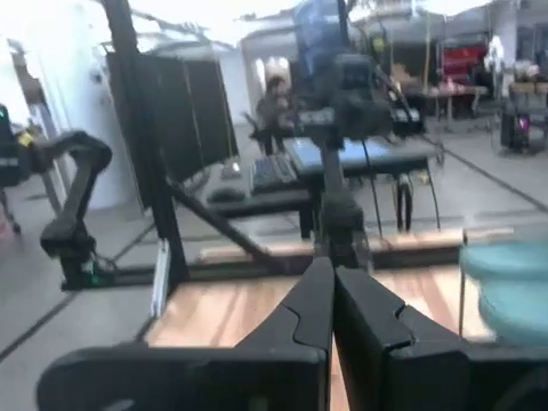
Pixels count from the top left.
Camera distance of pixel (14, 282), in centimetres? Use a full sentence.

From where the picture was taken, pixel (14, 282) is about 301.2 centimetres away.

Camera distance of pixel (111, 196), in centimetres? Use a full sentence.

From where the picture was taken, pixel (111, 196) is about 468.2 centimetres away.

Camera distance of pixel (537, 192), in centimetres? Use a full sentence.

From where the picture was taken, pixel (537, 192) is about 336.6 centimetres away.

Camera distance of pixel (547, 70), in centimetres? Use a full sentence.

From where the picture was taken, pixel (547, 70) is about 470.0 centimetres away.

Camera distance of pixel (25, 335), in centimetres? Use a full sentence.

From where the picture was taken, pixel (25, 335) is about 226.6 centimetres away.

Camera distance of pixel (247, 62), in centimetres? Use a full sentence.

From where the picture was taken, pixel (247, 62) is about 416.0 centimetres away.

